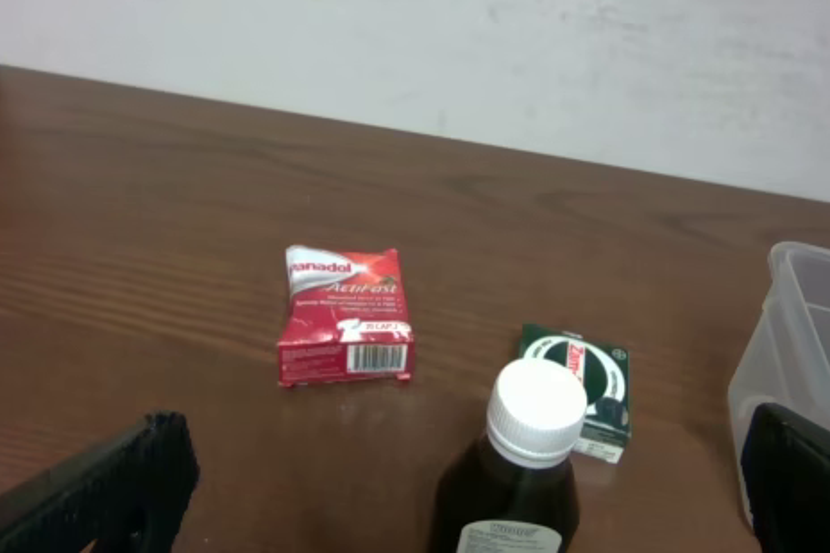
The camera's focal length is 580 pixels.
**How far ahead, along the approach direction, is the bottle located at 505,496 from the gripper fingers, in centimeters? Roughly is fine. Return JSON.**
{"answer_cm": 6}

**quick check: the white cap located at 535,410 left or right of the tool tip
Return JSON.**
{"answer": "right"}

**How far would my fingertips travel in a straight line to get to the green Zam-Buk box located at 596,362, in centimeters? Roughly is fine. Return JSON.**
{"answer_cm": 24}

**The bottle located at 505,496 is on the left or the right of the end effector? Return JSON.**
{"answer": "right"}

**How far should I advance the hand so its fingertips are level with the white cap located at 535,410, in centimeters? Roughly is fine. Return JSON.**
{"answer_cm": 6}

